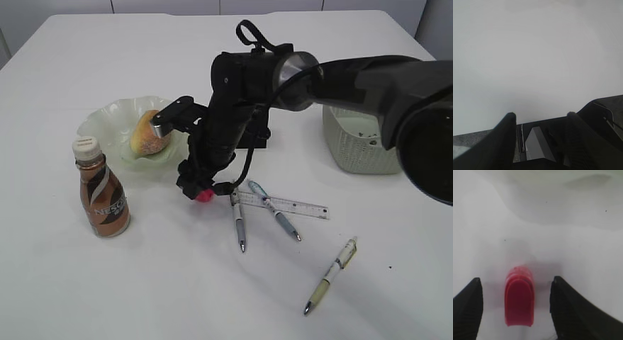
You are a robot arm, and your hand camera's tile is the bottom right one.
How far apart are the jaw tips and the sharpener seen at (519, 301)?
The fingertips are 0.013 metres from the sharpener seen at (519, 301).
